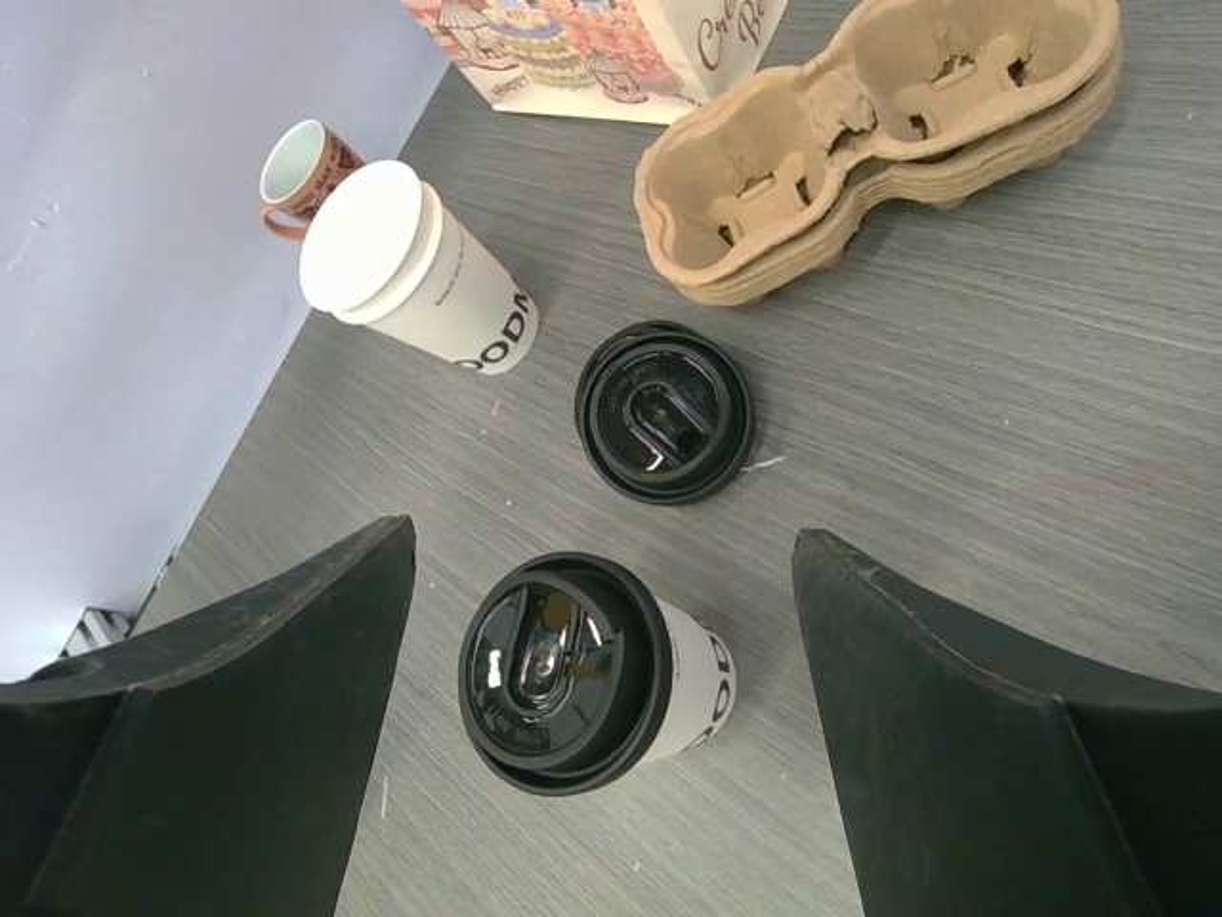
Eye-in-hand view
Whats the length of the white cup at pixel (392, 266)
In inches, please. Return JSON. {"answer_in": 5.5}
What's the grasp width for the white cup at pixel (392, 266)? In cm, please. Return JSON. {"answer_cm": 7.3}
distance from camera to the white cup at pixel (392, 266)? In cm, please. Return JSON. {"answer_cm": 37.5}
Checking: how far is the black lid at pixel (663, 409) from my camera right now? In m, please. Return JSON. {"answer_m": 0.372}
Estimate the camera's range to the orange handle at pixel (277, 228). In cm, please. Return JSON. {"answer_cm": 58.5}
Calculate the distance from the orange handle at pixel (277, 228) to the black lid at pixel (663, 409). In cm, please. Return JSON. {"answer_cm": 39.2}
